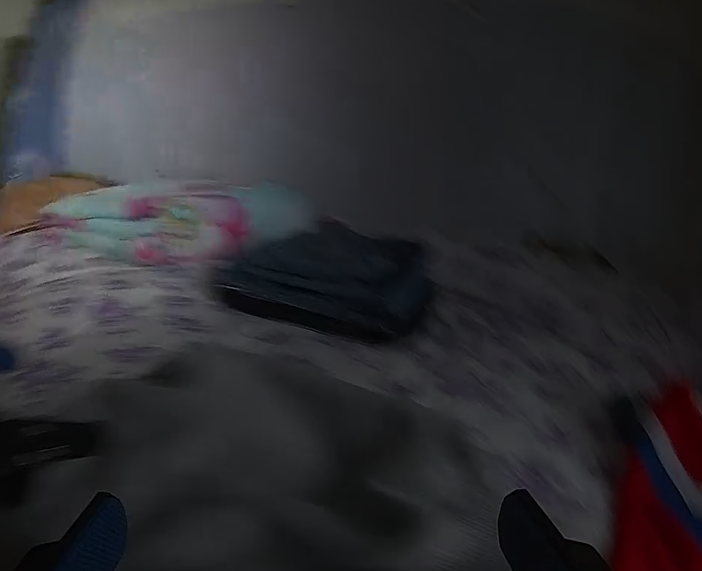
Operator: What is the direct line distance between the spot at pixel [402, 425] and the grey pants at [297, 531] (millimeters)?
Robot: around 65 millimetres
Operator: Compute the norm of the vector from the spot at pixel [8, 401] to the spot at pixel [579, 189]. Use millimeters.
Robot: around 903 millimetres
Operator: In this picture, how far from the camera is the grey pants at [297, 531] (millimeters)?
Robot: around 142 millimetres
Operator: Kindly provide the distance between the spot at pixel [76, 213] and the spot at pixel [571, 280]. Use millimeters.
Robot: around 940 millimetres
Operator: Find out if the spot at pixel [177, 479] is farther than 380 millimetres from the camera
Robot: no
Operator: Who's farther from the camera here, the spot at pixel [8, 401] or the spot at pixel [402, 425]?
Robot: the spot at pixel [8, 401]
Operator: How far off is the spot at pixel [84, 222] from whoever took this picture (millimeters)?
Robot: around 783 millimetres
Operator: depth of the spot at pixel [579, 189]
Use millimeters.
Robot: around 785 millimetres
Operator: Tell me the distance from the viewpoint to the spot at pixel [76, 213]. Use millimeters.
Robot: around 796 millimetres
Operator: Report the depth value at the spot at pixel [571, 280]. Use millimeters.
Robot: around 762 millimetres
